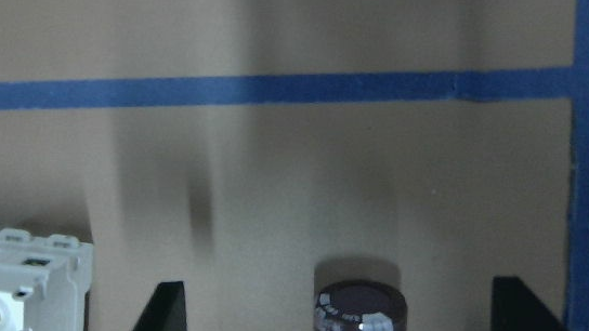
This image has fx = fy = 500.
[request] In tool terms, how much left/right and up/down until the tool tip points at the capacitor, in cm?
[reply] 0.8 cm to the right and 0.5 cm down.
